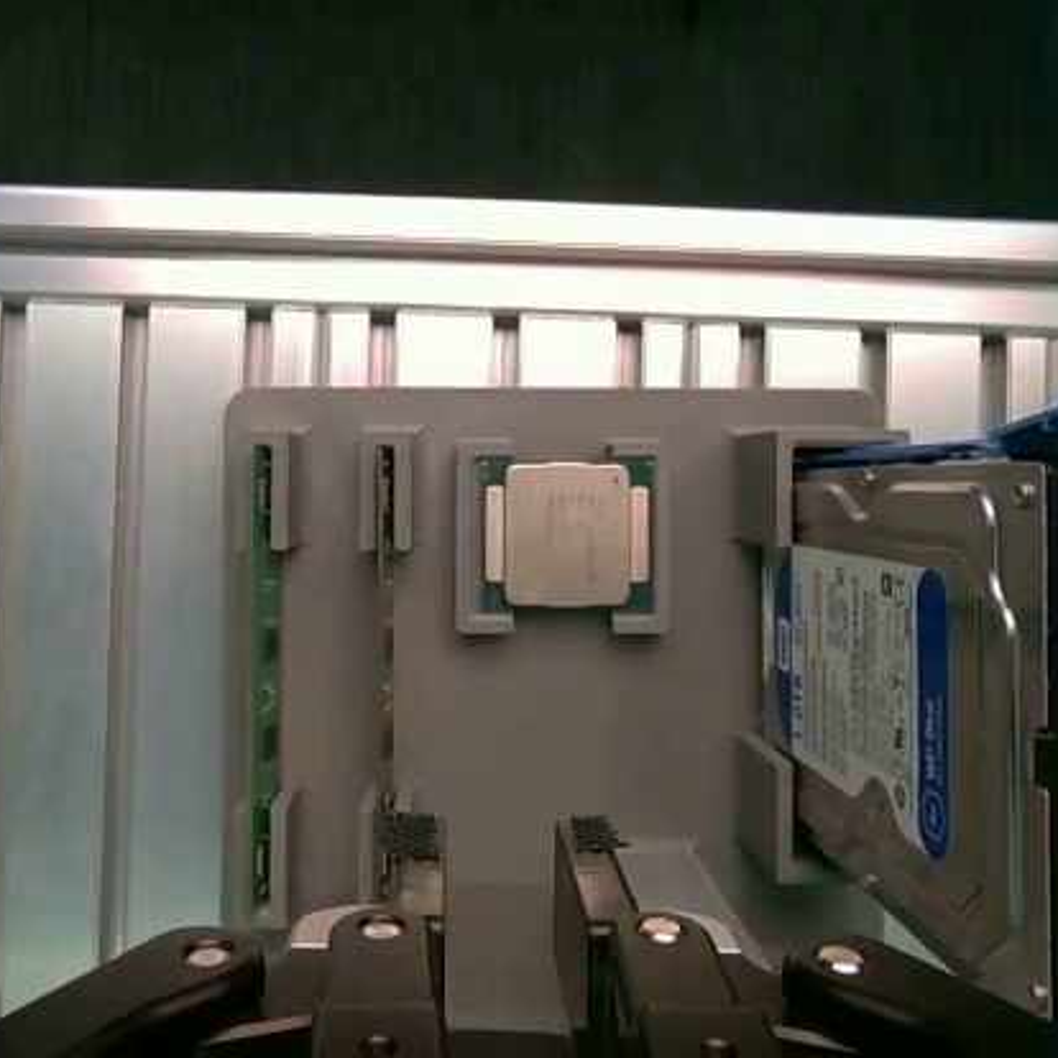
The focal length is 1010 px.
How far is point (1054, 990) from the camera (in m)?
0.167
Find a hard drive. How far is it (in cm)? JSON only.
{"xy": [905, 681], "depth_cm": 21.6}
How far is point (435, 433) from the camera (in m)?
0.316
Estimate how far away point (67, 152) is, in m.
1.153
